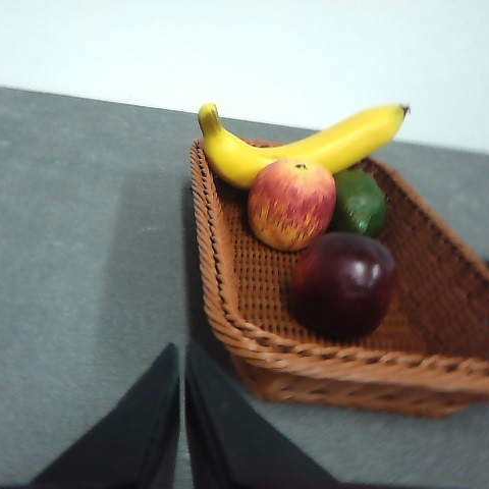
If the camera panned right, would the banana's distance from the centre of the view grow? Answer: no
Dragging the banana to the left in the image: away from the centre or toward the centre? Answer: toward the centre
